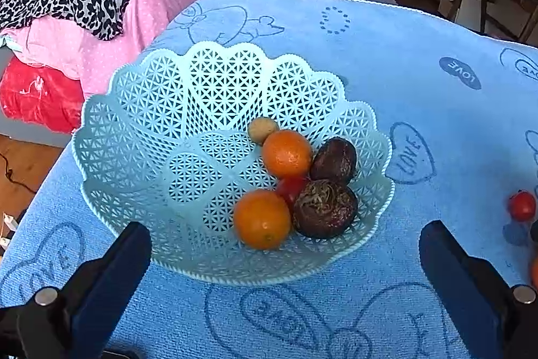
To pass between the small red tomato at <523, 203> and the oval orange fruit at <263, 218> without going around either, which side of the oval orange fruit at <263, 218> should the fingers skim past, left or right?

right

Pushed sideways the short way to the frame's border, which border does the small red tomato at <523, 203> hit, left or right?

right

